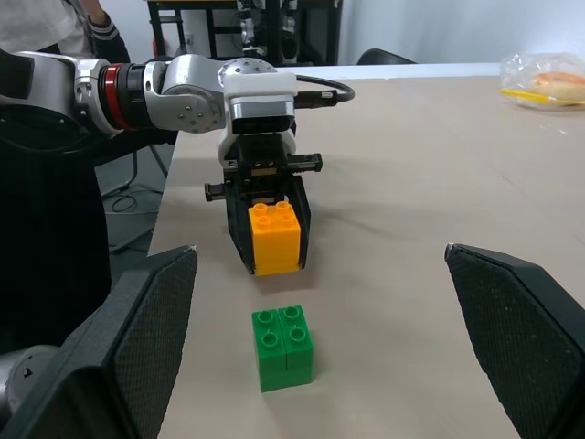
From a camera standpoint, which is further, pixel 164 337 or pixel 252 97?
pixel 252 97

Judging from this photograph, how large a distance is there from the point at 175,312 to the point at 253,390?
148mm

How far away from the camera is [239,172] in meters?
0.278

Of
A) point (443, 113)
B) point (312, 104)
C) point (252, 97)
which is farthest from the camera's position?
point (443, 113)

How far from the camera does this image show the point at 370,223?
335 mm

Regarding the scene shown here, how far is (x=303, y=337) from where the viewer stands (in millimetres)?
188

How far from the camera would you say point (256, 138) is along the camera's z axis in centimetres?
27.8

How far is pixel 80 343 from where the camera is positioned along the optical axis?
59 mm

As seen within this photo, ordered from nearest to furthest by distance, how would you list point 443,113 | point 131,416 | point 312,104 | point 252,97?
point 131,416 → point 252,97 → point 312,104 → point 443,113

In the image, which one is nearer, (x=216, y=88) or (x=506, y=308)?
(x=506, y=308)

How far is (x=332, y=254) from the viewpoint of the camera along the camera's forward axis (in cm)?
30.1

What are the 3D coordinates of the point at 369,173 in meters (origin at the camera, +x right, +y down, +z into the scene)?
(0.093, -0.050, 0.412)

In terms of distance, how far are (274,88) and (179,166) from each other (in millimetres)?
227

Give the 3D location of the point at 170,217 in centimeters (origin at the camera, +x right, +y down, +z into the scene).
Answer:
(-11.3, 0.0, 34.8)

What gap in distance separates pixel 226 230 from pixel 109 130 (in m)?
0.140

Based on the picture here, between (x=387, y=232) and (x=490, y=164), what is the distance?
0.686ft

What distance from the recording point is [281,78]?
0.235m

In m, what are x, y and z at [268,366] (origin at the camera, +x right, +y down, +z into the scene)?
(-0.010, 0.077, 0.187)

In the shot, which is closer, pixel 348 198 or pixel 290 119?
pixel 290 119

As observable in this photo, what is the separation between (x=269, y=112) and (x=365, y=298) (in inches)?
5.74

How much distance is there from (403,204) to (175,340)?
31.5cm

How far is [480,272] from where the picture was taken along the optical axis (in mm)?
86

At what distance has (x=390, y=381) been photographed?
0.211 metres
